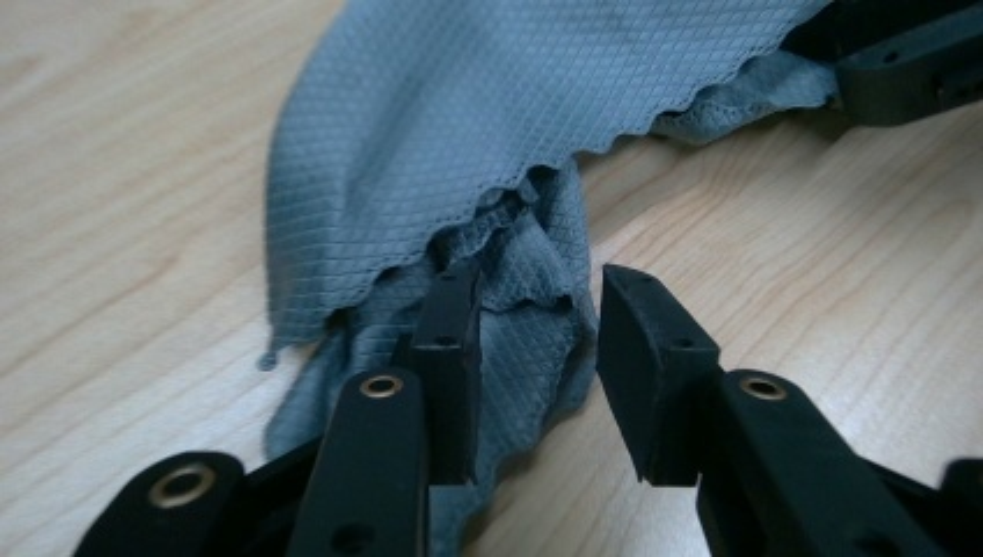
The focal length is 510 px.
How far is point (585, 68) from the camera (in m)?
0.138
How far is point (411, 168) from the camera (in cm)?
10.8
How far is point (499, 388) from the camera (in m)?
0.095
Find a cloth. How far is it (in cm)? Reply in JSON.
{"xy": [453, 98], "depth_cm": 13.0}
